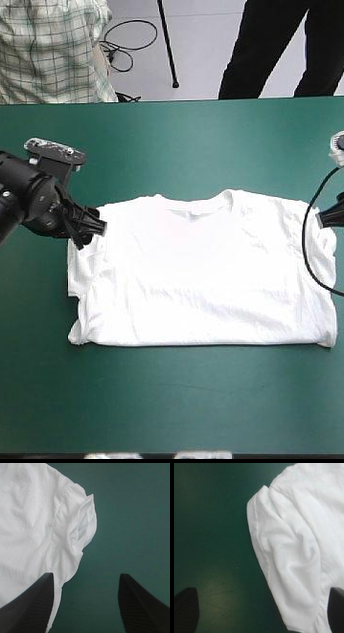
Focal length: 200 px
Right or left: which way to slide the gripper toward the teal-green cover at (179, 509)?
Left.

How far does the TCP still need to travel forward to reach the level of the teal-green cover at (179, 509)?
20.5 centimeters.

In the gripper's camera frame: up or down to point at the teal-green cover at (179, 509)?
Up.

